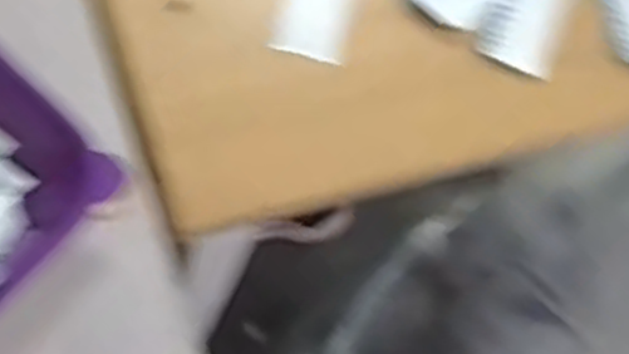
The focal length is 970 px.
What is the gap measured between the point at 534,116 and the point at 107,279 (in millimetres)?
265

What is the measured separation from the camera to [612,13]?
2.039ft

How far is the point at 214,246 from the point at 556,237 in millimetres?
456

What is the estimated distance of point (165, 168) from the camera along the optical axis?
1.720 feet

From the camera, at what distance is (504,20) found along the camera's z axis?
603 millimetres

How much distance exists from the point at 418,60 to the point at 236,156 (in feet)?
0.423

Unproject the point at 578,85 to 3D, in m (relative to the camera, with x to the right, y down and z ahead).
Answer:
(0.151, -0.054, 0.599)

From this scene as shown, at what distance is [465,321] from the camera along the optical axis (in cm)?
83.2

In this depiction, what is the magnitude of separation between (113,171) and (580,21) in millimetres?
310

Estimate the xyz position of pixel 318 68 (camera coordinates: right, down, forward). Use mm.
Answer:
(2, -62, 561)

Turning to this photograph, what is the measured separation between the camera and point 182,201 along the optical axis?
0.517 meters

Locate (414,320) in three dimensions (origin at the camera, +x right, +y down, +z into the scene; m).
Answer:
(0.081, 0.119, 0.854)

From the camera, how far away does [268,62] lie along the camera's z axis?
56.1 cm

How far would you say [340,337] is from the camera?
857 millimetres

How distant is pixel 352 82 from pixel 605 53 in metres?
0.158

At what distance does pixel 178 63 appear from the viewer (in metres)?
0.551

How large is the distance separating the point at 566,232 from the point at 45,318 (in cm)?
54.7

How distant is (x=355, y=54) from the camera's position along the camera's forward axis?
569mm
